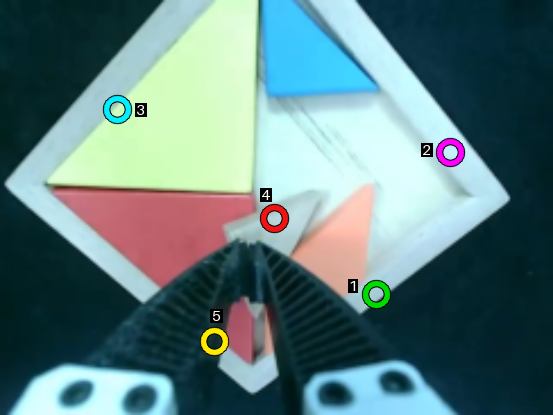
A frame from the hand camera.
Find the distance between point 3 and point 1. 11.5 centimeters.
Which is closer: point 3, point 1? Point 3.
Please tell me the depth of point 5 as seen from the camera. 9.4 centimeters.
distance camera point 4 13.5 centimeters.
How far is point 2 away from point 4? 6.5 centimeters.
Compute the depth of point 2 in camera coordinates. 13.7 centimeters.
